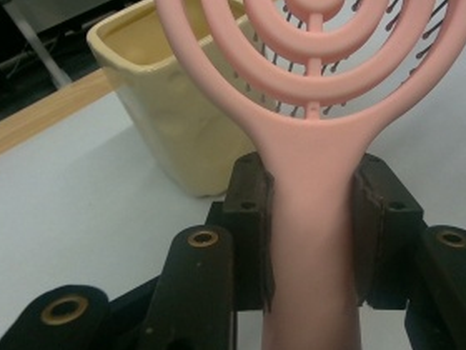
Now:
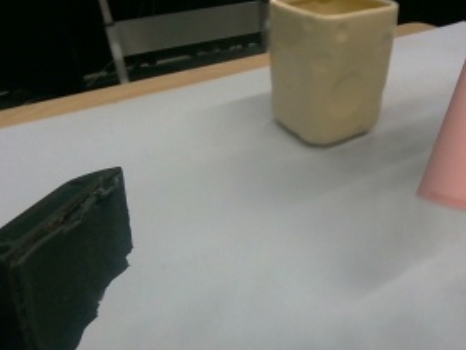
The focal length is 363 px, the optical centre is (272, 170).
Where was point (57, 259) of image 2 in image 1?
on the gripper
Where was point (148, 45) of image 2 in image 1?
[62, 13]
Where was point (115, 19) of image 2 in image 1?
out of view
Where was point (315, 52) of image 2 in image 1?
[156, 109]
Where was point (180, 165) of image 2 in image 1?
[49, 264]
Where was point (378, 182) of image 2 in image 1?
hidden
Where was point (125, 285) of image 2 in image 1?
out of view
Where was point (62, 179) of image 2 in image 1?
out of view
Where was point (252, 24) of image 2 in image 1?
out of view
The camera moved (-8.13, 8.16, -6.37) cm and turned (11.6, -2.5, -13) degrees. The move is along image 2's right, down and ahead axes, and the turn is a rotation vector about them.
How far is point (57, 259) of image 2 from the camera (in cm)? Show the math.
Match in image 1: it moves with the camera, so can't triangulate
Depth by eye ≈ 6.2 cm
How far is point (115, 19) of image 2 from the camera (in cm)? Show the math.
Match in image 1: out of view, so can't triangulate
Depth by eye ≈ 156.1 cm
